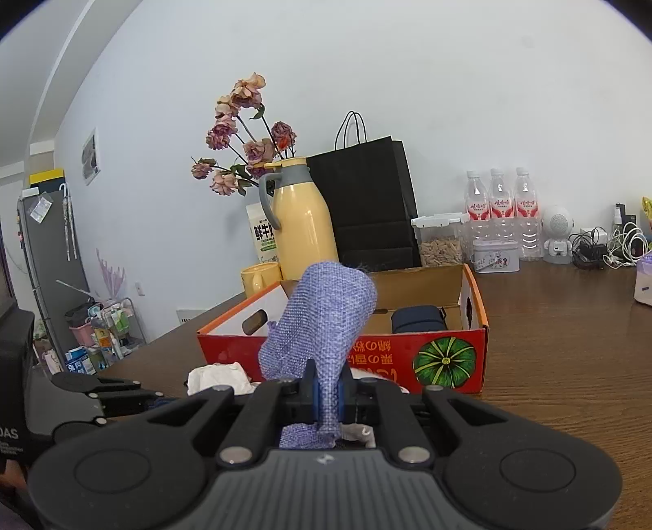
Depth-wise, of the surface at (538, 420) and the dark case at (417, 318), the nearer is the surface at (538, 420).
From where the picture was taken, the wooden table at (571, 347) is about 26.9 centimetres away.
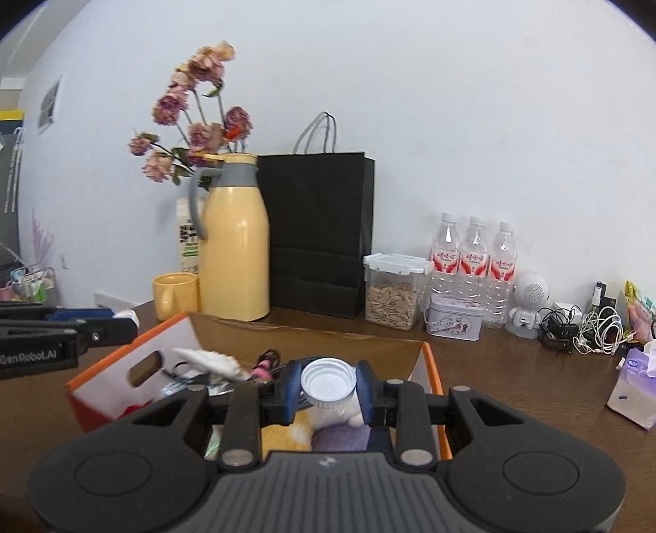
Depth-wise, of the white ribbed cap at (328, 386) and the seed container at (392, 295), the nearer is the white ribbed cap.
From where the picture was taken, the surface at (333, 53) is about 57.0 centimetres away.
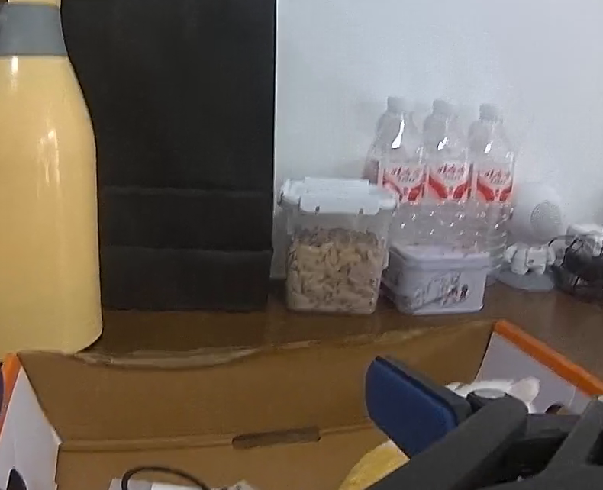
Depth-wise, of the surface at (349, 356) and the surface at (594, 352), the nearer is the surface at (349, 356).
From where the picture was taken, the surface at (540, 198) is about 69.4 centimetres away.
